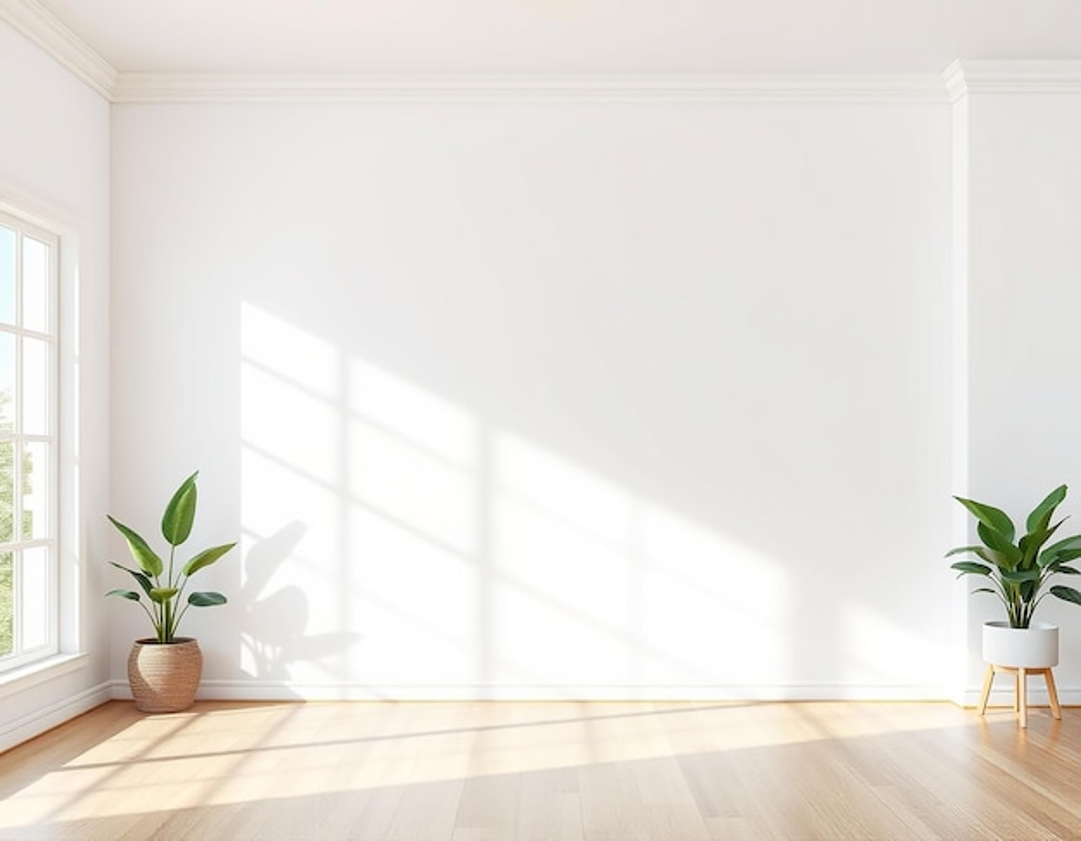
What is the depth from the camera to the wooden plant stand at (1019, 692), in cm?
456.2
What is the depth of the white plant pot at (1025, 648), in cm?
450.0
